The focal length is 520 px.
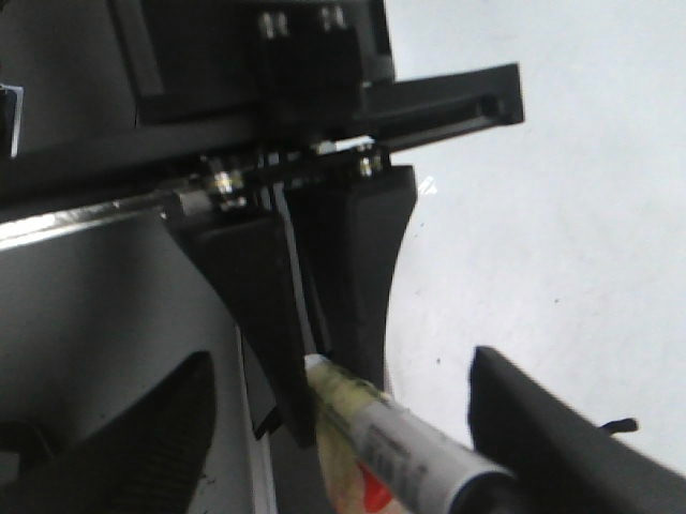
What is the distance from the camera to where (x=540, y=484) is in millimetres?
80

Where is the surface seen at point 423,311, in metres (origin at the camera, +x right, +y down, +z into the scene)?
(0.044, 0.038, 0.301)

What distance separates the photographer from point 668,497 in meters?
0.06

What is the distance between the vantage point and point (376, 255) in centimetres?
15.1

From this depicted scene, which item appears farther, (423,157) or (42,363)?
(42,363)

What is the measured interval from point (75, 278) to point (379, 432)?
1260mm

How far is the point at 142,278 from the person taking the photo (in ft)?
4.09

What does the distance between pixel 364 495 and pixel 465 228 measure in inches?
8.09

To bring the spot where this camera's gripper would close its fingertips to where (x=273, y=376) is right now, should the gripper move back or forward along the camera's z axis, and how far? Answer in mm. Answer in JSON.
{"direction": "forward", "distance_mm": 20}

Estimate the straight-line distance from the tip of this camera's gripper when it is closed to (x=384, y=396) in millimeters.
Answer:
17

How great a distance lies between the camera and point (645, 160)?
28.1 centimetres

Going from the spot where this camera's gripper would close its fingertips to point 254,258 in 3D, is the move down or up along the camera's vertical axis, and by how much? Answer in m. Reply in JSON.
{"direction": "up", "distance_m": 0.029}

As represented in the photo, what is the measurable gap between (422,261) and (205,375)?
0.736ft

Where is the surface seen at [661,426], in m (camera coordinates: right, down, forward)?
(0.139, 0.080, 0.234)

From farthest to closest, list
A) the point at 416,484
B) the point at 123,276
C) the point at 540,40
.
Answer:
the point at 123,276 → the point at 540,40 → the point at 416,484

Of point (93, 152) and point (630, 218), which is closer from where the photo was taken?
point (93, 152)

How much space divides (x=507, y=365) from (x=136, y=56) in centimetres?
9.9

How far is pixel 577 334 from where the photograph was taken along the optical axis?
0.26 metres

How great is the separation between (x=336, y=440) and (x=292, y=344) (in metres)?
0.03

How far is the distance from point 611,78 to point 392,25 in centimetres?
16.6

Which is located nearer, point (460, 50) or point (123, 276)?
point (460, 50)

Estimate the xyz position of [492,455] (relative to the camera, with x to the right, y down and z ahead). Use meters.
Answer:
(0.028, 0.040, 0.100)

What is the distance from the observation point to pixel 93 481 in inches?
2.65

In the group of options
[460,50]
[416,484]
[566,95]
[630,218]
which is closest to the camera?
[416,484]

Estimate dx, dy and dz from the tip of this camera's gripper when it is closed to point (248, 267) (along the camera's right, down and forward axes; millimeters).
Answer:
(-25, -27, 10)

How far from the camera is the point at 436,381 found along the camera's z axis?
0.28m

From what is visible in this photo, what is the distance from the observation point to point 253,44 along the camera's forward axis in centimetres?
11.8
